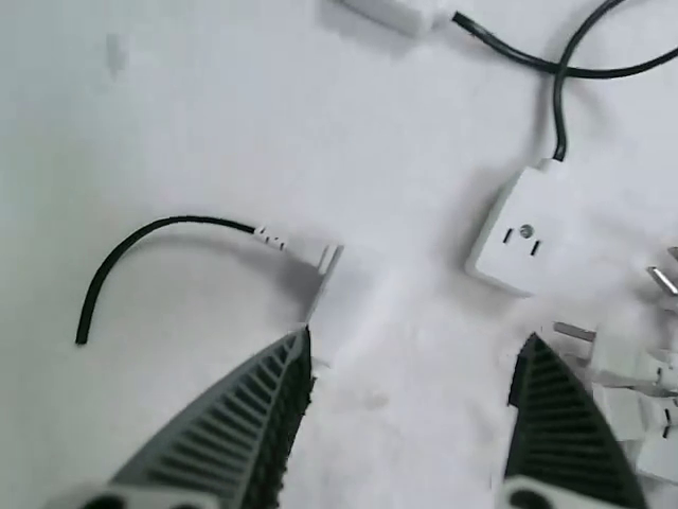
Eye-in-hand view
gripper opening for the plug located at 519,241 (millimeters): 29
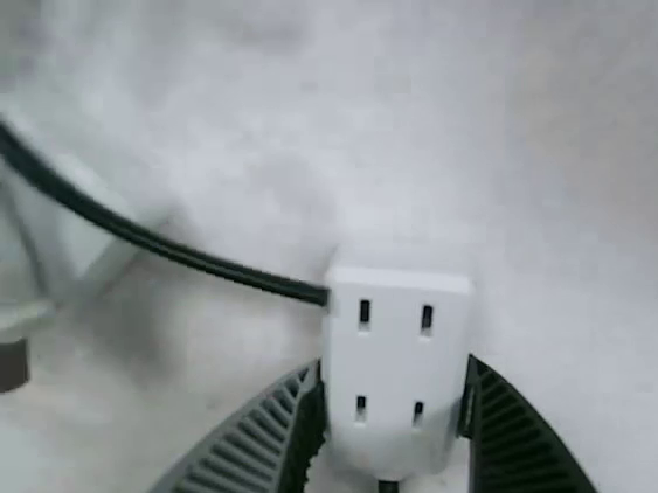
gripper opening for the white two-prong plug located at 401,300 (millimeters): 30
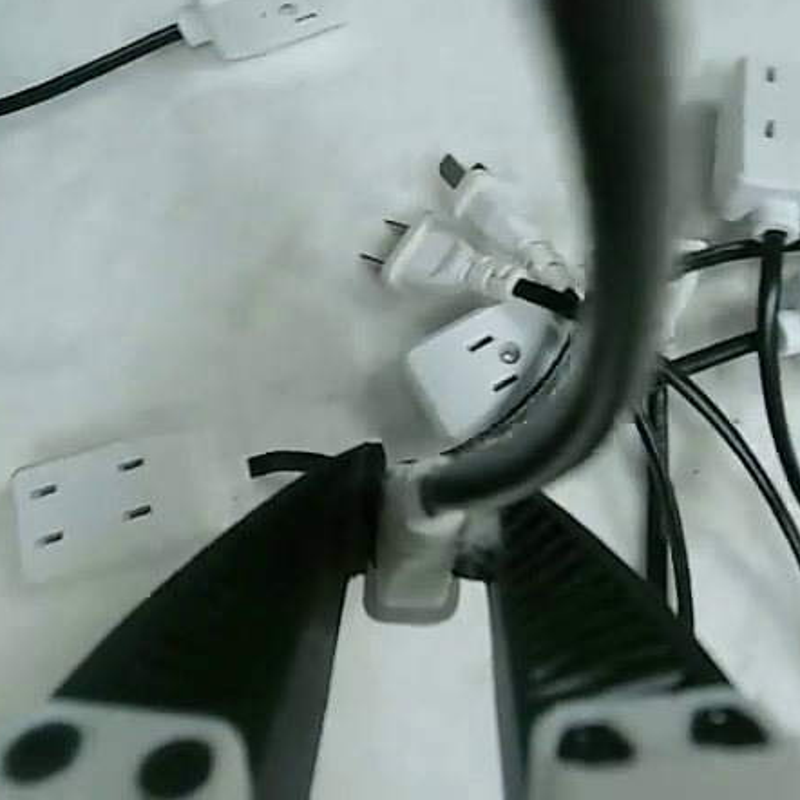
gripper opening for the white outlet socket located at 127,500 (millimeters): 31
